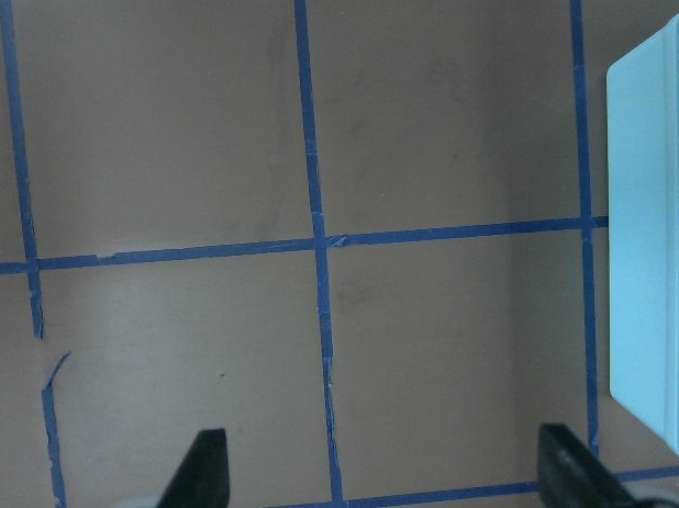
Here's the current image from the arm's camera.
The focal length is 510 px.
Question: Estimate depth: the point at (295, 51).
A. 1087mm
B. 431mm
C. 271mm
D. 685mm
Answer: B.

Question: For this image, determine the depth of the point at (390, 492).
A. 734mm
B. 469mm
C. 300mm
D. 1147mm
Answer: B.

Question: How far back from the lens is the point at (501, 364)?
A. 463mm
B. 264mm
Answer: A.

